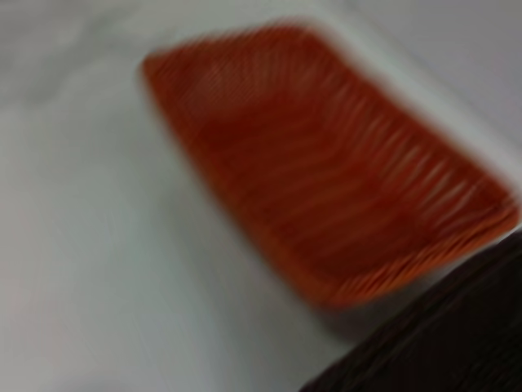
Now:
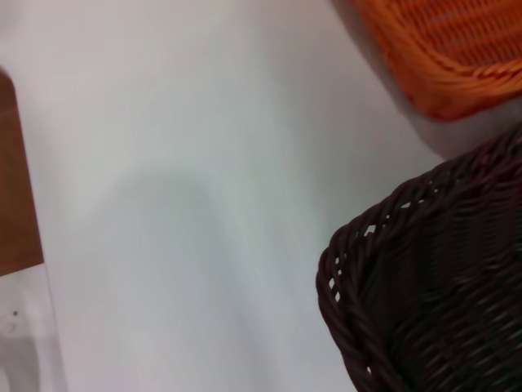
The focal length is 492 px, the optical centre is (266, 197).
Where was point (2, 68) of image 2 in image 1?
out of view
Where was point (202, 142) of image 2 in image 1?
[126, 340]
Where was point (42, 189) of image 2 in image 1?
out of view
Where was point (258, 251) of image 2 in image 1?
out of view
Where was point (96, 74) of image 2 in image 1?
[22, 283]
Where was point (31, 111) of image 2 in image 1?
out of view
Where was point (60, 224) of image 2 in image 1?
out of view
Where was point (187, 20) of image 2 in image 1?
[109, 226]
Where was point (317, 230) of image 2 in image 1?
out of view
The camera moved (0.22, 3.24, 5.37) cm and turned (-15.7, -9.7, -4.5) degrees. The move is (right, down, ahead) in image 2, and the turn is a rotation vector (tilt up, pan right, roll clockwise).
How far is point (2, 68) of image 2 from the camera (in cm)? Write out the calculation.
Match in image 1: out of view, so can't triangulate
Depth ≈ 36.5 cm
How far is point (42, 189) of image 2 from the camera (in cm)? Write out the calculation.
Match in image 1: out of view, so can't triangulate
Depth ≈ 34.0 cm
